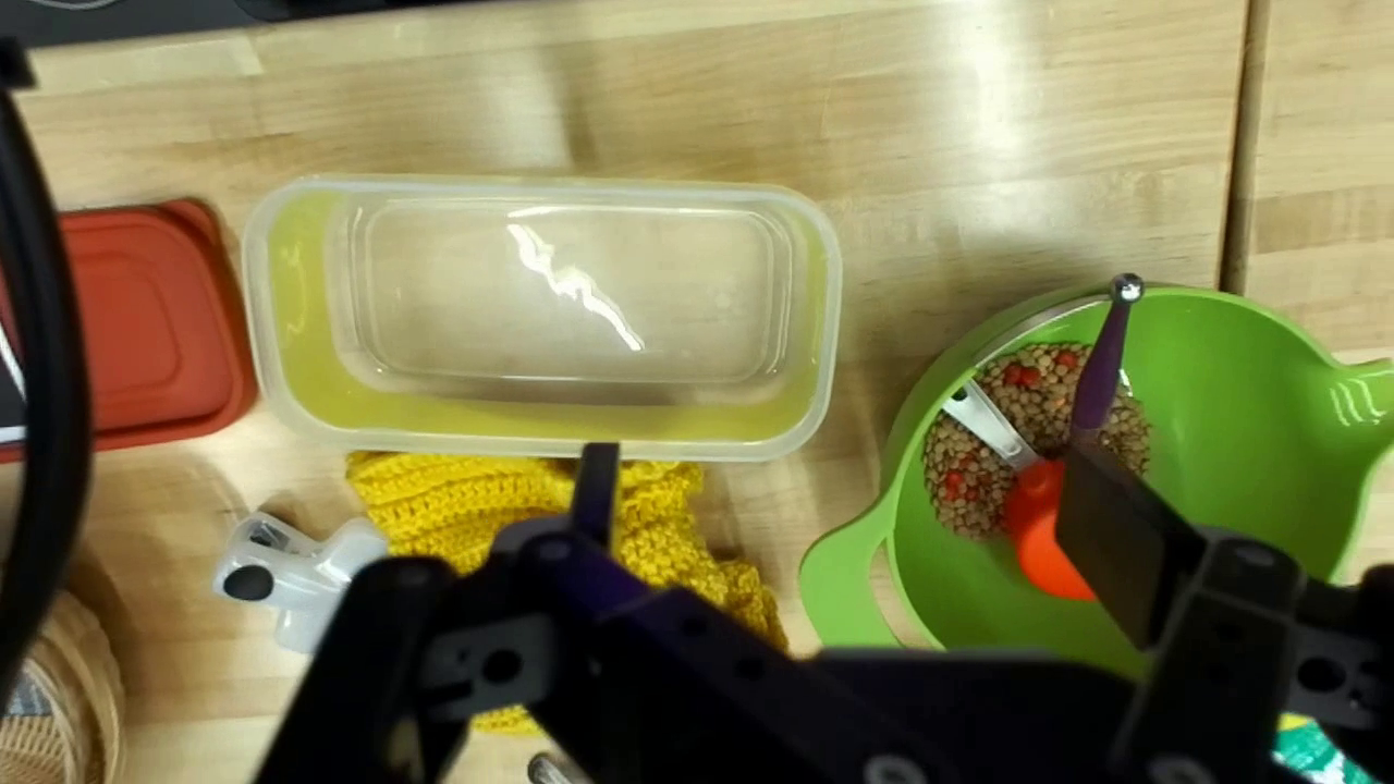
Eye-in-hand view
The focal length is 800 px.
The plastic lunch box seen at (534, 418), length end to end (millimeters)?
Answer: Roughly 244 mm.
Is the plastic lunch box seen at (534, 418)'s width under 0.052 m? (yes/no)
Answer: No.
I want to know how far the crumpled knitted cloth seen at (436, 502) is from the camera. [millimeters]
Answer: About 397 mm from the camera.
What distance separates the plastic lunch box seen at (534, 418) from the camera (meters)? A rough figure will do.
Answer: Maybe 0.38 m.
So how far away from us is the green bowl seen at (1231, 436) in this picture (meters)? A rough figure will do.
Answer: Roughly 0.37 m from the viewpoint.
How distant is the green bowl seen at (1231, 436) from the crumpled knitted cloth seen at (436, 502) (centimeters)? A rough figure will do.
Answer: Roughly 38 cm.
